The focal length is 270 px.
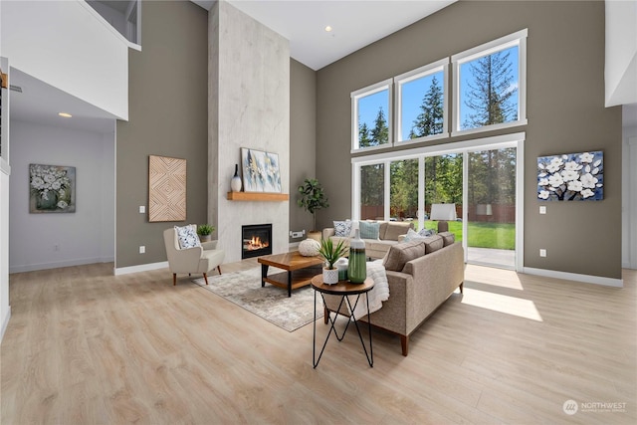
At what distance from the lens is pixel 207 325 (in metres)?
2.62

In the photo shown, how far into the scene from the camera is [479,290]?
3.66 meters

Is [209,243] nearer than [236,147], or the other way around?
[209,243]

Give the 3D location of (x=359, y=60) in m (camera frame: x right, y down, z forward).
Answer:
(1.08, -3.97, 6.96)

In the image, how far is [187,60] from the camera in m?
5.31

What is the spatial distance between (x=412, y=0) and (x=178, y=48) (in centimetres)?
467

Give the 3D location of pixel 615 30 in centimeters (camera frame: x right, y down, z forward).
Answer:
(340, -208, 305)

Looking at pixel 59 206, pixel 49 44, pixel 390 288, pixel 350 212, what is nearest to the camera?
pixel 390 288

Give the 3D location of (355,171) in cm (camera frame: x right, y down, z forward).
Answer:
(99, -108, 705)

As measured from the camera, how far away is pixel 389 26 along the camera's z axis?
238 inches

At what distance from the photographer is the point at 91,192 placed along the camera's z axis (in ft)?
17.8

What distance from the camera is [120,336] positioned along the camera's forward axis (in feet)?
7.84

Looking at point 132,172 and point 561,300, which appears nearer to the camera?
point 561,300

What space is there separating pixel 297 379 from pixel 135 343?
1.49m

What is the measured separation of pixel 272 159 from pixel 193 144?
1679mm

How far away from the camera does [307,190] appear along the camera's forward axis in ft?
24.2

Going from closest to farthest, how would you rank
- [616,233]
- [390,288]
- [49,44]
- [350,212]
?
[390,288] < [49,44] < [616,233] < [350,212]

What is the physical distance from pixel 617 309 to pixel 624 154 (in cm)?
355

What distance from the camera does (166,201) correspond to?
5.03m

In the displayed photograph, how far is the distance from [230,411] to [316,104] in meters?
7.90

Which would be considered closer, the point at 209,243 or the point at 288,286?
the point at 288,286

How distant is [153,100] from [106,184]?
2156 millimetres

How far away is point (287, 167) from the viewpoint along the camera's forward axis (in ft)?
21.8
